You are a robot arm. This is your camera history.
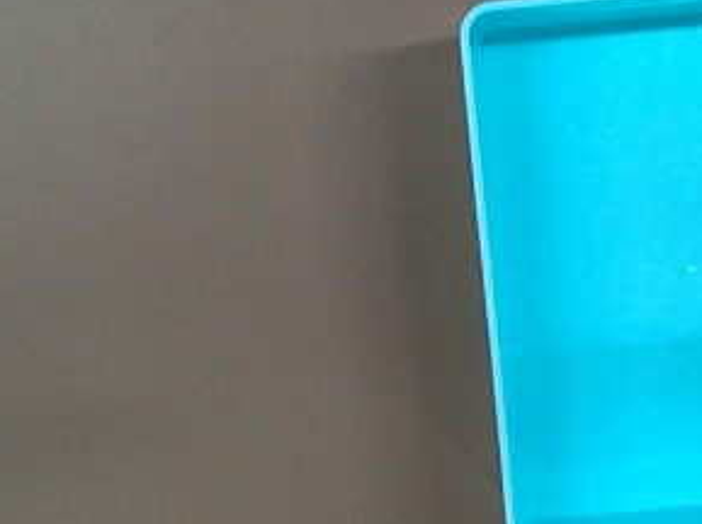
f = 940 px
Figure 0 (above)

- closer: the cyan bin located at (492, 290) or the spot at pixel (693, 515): The cyan bin located at (492, 290).
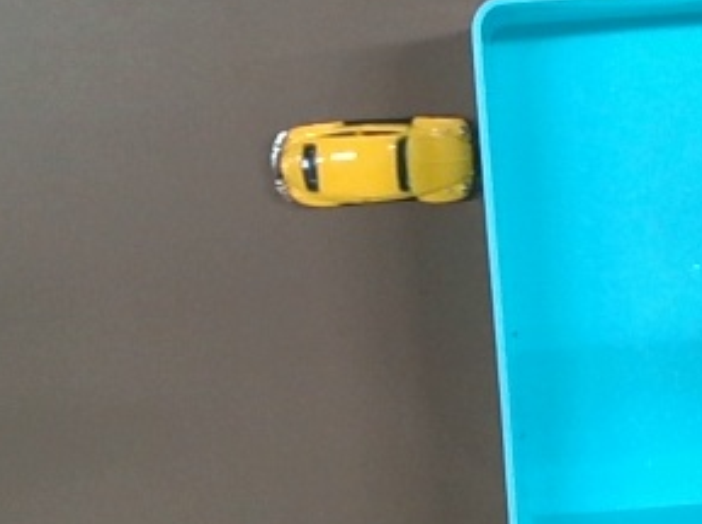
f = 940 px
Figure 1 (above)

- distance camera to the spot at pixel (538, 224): 53.2 cm.
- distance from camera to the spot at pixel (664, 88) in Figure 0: 50.7 cm.
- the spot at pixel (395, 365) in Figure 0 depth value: 56.1 cm.
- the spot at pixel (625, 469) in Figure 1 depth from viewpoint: 55.6 cm.
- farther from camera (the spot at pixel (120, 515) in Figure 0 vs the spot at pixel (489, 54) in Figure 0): The spot at pixel (120, 515) in Figure 0.
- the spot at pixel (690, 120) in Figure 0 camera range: 50.9 cm.
